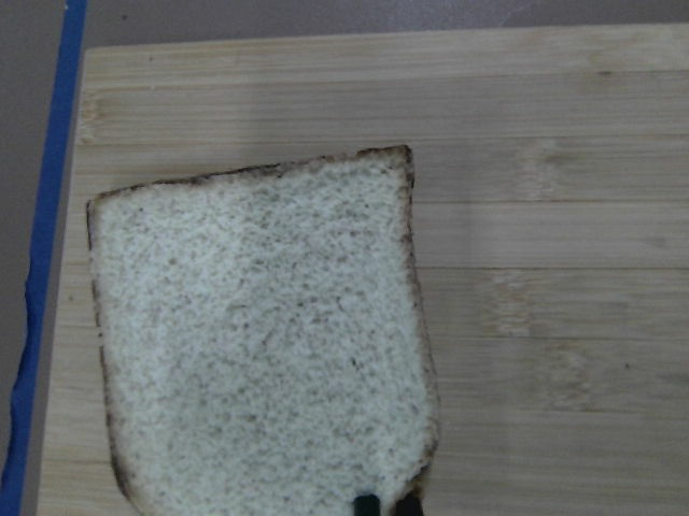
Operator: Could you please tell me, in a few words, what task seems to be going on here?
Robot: Handling a slice of bread
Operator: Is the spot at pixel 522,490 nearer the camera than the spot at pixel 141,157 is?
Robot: Yes
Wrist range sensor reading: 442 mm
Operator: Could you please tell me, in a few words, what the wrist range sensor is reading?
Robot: 442 mm
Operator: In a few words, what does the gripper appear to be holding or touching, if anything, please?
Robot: Apparently the edge of the bread slice
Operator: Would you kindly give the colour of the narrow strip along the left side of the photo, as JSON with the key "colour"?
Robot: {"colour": "blue"}
